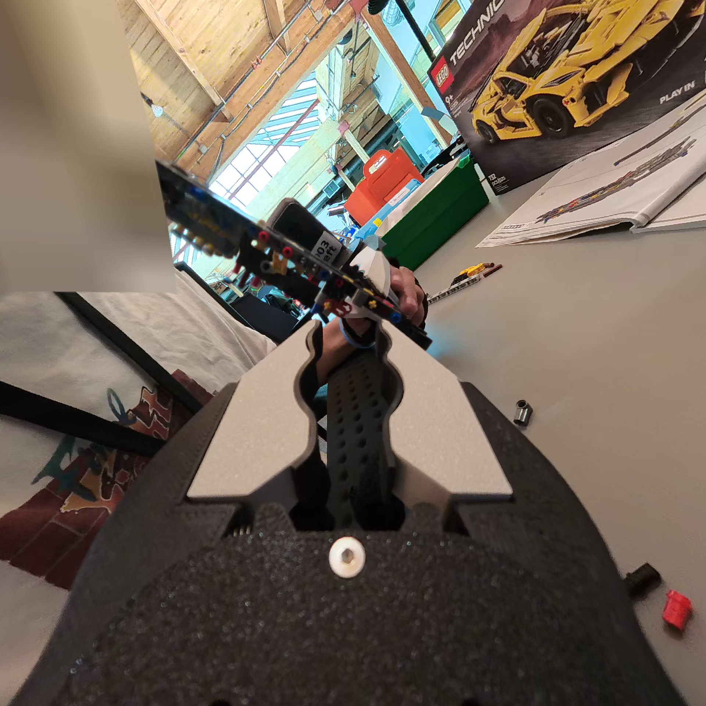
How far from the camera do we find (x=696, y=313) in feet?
0.54

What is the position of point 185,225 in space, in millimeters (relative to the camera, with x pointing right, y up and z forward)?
(-75, 57, 132)

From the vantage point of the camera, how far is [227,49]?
3724 mm

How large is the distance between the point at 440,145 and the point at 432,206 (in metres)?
5.11

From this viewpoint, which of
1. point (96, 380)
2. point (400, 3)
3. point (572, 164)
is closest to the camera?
point (96, 380)

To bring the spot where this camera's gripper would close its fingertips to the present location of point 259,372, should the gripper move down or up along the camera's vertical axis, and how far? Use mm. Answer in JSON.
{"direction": "down", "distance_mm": 22}

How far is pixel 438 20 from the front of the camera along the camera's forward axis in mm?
4789

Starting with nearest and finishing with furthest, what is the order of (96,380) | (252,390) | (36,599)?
(252,390), (36,599), (96,380)

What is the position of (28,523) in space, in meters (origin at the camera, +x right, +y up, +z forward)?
(-0.169, -0.089, 0.154)

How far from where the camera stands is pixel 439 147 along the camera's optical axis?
480.5 cm

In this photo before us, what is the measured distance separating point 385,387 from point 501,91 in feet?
1.95

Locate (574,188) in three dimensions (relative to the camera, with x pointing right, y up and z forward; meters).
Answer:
(0.286, 0.212, 0.382)

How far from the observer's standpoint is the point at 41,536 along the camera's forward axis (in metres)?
0.16

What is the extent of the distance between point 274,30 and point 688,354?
5.83 m

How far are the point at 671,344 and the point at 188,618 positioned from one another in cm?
23.4

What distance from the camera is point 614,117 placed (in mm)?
384

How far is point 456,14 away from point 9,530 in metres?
7.26

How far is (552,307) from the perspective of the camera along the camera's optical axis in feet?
0.83

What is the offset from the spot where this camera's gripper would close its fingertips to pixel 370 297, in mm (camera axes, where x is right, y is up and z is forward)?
(12, 19, 30)

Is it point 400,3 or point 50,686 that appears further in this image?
point 400,3

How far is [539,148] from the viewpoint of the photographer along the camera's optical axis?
480mm

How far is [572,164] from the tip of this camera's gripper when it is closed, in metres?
0.52

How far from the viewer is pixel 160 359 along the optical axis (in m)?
0.28

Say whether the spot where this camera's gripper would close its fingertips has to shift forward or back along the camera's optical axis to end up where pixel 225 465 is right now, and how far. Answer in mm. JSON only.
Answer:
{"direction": "back", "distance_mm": 83}

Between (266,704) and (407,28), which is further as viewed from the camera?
(407,28)

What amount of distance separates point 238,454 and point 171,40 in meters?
4.34

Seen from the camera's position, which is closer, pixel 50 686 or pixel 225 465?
pixel 50 686
